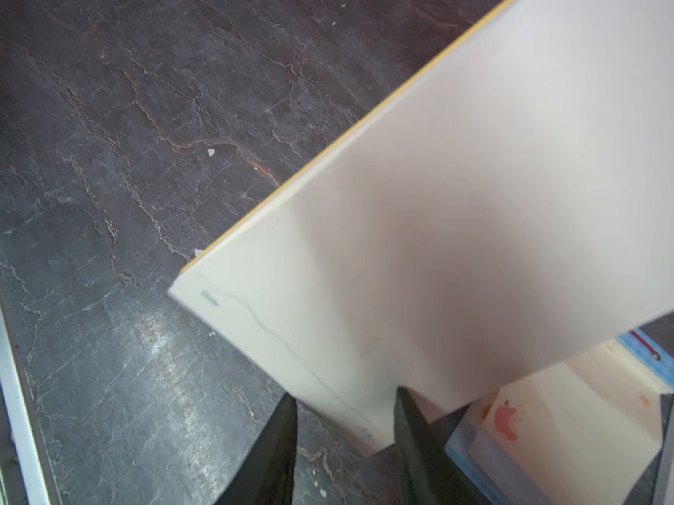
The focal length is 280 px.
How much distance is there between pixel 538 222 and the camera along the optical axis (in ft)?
0.224

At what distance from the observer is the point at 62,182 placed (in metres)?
0.208

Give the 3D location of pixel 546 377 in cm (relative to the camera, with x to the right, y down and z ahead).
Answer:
(13.6, 7.6, 18.4)

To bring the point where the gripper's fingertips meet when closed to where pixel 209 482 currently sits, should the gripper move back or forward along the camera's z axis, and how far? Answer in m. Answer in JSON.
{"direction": "forward", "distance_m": 0.065}

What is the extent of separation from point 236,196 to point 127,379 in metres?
0.129

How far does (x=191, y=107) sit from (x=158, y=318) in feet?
0.530

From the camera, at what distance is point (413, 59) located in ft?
0.917

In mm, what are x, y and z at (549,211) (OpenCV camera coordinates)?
(51, -9, 67)

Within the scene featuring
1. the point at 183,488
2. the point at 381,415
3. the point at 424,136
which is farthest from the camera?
the point at 183,488

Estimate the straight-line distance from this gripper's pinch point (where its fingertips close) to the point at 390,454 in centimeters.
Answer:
10.7

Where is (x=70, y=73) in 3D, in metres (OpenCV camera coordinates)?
(-0.223, -0.140, 0.237)

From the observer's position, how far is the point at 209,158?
22.4cm

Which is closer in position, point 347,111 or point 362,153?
point 362,153

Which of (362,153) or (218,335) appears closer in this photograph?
(362,153)

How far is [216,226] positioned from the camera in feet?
0.682

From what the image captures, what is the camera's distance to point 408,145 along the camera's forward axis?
0.063 metres

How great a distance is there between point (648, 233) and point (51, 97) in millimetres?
363

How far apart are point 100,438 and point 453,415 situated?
21.1 cm

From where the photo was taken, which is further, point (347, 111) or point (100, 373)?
point (347, 111)

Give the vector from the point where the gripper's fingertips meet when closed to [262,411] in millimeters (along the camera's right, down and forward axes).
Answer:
(-47, 41, 78)

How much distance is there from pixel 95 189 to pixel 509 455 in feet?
1.056

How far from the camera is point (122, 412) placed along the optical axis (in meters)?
0.168

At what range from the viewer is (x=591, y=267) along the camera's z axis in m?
0.072

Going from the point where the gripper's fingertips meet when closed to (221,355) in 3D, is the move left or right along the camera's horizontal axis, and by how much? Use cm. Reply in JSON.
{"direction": "left", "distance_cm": 7.5}

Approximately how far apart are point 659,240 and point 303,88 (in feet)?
0.839

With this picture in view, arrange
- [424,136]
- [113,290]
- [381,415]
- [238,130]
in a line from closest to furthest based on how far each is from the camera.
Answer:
[424,136] < [381,415] < [113,290] < [238,130]

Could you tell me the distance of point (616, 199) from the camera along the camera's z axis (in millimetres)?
64
